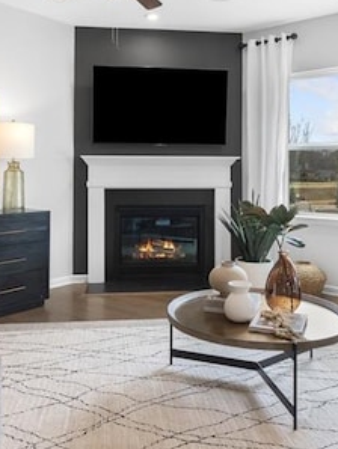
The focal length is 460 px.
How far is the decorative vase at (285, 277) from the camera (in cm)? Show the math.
Opposite edges: (283, 250), (282, 313)
True size ≈ 34.1 cm
Size in the image = √((283 - 282)² + (313 - 250)²) = 63 px
Distance from the camera = focal length × true size / size in the image = 460 × 34.1 / 63 = 249.0 cm
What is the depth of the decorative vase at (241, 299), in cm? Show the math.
Opposite edges: (241, 280), (241, 323)
True size ≈ 23.2 cm
Size in the image = 323 - 280 = 43 px
Distance from the camera = focal length × true size / size in the image = 460 × 23.2 / 43 = 248.2 cm
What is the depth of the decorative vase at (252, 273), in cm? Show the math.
Opposite edges: (235, 262), (272, 262)
True size ≈ 26.7 cm
Size in the image = 272 - 235 = 37 px
Distance from the camera = focal length × true size / size in the image = 460 × 26.7 / 37 = 331.9 cm
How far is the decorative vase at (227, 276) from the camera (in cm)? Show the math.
Opposite edges: (211, 288), (241, 267)
True size ≈ 22.1 cm
Size in the image = √((241 - 211)² + (288 - 267)²) = 37 px
Distance from the camera = focal length × true size / size in the image = 460 × 22.1 / 37 = 274.8 cm
